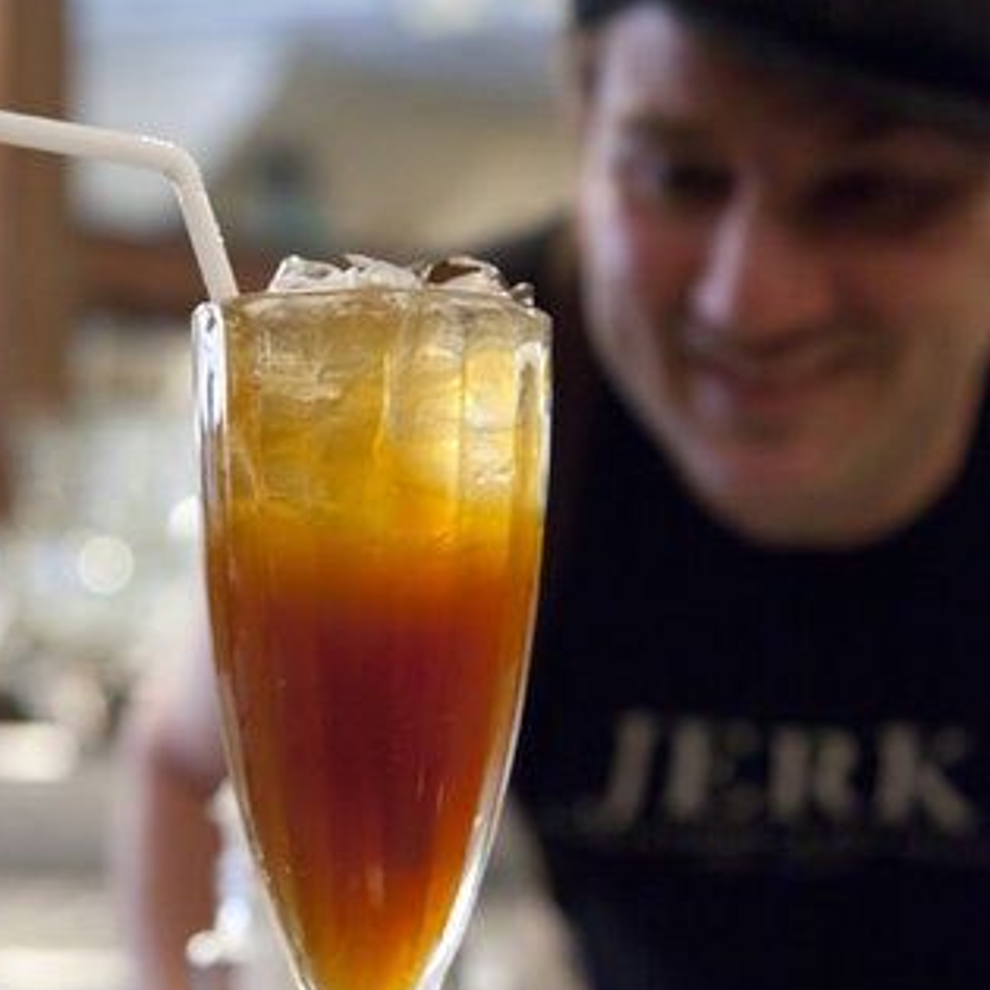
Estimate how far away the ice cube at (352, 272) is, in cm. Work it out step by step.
Edges: (270, 279), (419, 274)
Actual span ≈ 4.7 cm
Apparent span = √((419 - 270)² + (279 - 274)²) = 149 px
Focal length ≈ 2900 px
Depth = focal length × actual span / apparent span = 2900 × 4.7 / 149 = 91.5 cm
